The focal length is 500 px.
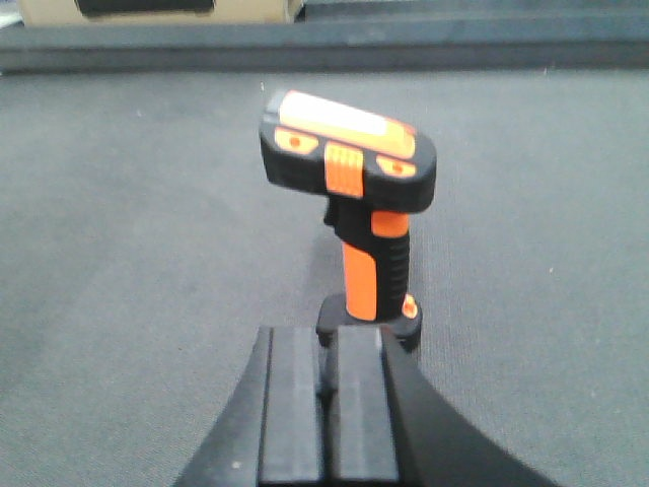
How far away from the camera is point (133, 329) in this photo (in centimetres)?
40.5

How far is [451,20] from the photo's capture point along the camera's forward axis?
76.5cm

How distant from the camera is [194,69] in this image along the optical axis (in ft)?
2.847

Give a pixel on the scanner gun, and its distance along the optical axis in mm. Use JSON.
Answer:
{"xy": [350, 198], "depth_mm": 290}

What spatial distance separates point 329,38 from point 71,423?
65.7 centimetres

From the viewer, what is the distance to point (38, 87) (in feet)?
2.814

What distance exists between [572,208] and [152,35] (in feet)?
2.291

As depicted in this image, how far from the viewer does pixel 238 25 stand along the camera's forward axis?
81.3 centimetres

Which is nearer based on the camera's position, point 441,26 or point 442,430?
point 442,430

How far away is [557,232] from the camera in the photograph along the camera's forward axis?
46.9cm

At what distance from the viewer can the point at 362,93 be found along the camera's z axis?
0.757 metres

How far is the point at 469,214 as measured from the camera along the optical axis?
1.646ft

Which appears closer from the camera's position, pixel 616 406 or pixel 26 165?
pixel 616 406

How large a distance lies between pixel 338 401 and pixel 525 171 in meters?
0.526

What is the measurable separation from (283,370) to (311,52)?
2.586ft

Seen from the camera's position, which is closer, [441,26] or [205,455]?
[205,455]

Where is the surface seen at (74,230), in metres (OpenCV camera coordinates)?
(-0.257, 0.002, 0.518)

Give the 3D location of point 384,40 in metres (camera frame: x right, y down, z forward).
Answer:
(0.093, -0.296, 0.792)
